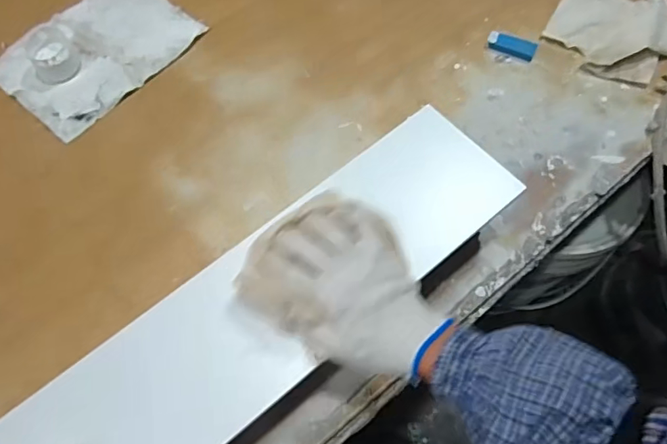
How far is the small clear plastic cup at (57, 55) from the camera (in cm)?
71.4
